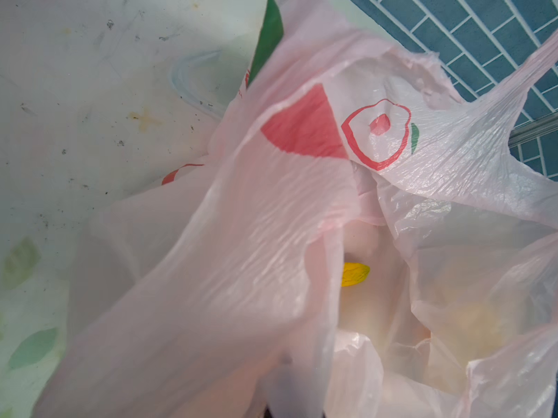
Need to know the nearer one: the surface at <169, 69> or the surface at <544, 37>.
surface at <169, 69>

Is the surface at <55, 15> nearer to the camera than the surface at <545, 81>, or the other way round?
surface at <55, 15>

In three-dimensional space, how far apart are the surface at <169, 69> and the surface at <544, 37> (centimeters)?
71.7

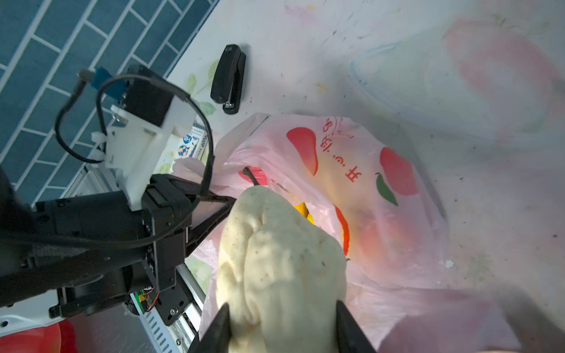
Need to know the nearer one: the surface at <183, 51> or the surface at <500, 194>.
surface at <500, 194>

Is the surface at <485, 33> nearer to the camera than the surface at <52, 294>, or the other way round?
surface at <52, 294>

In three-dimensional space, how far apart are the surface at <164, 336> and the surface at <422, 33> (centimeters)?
62.4

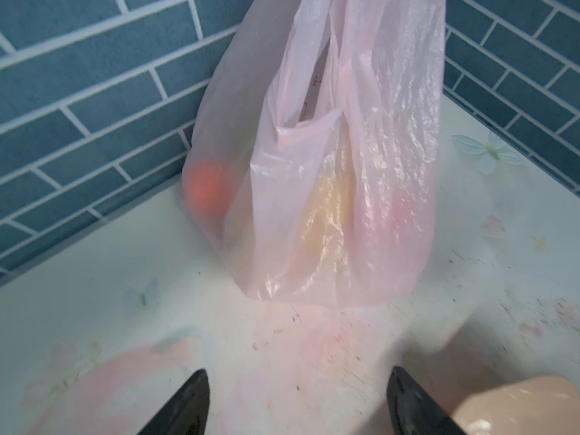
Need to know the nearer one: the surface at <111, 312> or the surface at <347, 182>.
surface at <347, 182>

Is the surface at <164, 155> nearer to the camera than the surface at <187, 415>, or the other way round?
surface at <187, 415>

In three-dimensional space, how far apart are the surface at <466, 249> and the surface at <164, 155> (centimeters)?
45.6

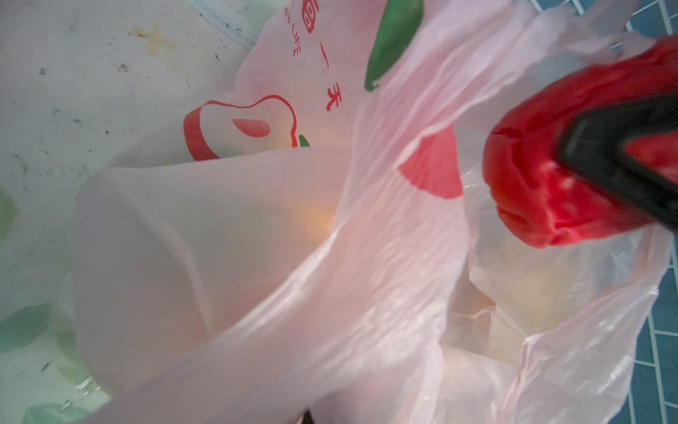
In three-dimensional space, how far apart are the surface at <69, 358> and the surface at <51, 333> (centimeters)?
1.6

